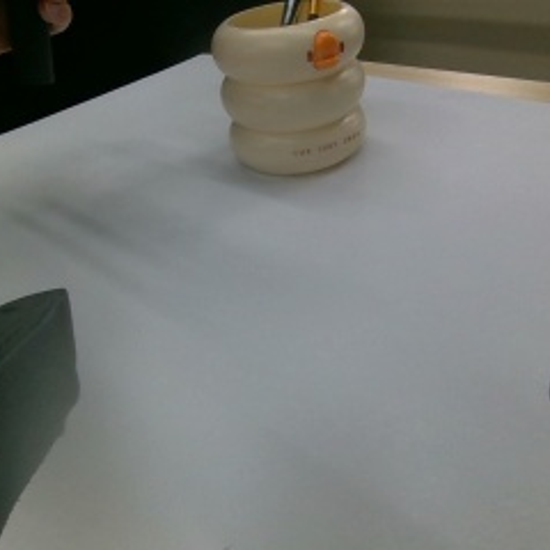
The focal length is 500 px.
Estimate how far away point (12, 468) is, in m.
0.07
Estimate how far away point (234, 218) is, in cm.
32.1
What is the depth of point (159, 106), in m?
0.52
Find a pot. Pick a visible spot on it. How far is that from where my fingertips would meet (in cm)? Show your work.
Where the fingertips would meet: at (307, 303), depth ≈ 11.2 cm
Pot: at (294, 104), depth ≈ 31.8 cm
Ahead = object depth − fingertip depth = 31.8 − 11.2 = 20.6 cm
Right of the fingertips ≈ 0.8 cm
Down from the fingertips ≈ -11.5 cm
Distance = √(ahead² + right² + down²) = √(20.6² + 0.8² + (-11.5)²) = 23.6 cm
